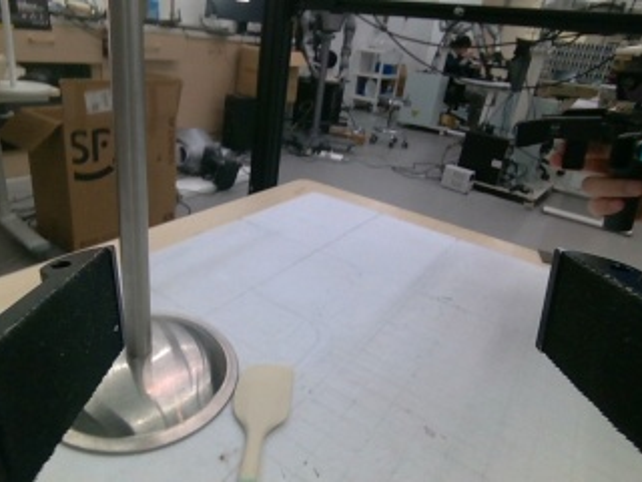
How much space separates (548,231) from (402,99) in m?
3.02

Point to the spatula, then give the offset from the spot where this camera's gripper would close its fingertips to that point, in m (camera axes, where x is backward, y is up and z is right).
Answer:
(261,402), offset (-0.202, -0.111, -0.044)

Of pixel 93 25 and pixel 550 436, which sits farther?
pixel 93 25

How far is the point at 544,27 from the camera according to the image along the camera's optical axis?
1048 millimetres

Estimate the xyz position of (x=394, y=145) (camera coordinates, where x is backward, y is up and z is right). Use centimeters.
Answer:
(-464.2, 100.0, 75.7)

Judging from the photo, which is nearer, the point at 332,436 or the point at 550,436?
the point at 332,436

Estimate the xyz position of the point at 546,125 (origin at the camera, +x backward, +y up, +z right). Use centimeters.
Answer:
(-41.0, 10.5, 20.4)

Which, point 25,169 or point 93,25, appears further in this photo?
point 93,25

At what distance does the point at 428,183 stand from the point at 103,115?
253.4cm

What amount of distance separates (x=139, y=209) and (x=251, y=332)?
0.549ft

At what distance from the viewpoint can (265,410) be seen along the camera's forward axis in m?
0.31

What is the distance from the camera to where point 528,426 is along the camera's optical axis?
339 millimetres

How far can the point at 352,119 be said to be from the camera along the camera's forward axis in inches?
202.93

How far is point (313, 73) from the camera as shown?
14.369 ft

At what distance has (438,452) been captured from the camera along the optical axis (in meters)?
0.30

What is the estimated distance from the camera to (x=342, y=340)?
400mm

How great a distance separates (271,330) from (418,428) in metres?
0.15

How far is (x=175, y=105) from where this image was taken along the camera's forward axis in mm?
1906
